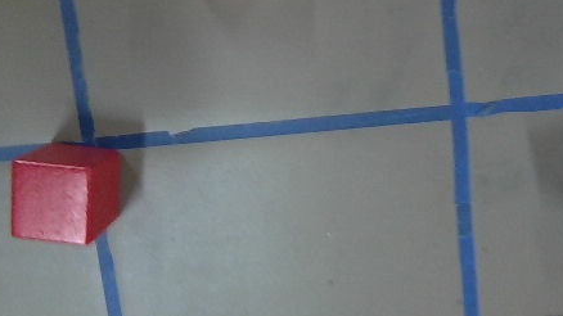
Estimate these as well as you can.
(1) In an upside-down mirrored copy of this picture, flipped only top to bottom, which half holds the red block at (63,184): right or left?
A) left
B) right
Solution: A
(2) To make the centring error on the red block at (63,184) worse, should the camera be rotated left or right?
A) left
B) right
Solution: B
